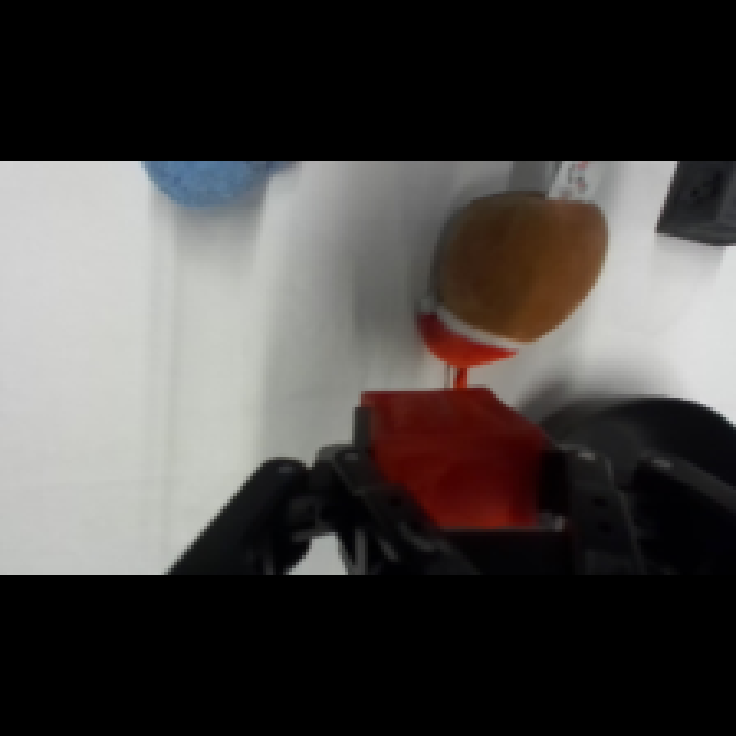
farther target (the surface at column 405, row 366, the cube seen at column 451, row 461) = the surface at column 405, row 366
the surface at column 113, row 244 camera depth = 29.0 cm
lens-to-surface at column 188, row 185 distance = 21.8 cm
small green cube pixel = no small green cube in view
